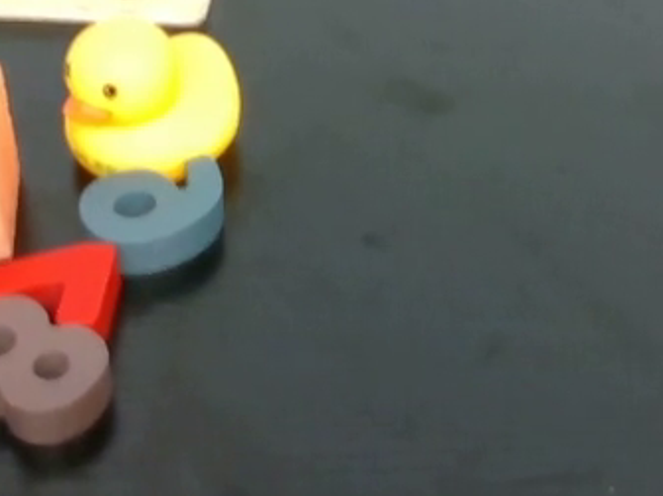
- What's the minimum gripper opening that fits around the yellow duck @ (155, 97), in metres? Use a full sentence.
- The yellow duck @ (155, 97) has a width of 0.044 metres.
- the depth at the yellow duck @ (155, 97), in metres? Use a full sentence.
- The estimated depth of the yellow duck @ (155, 97) from the camera is 0.293 metres.
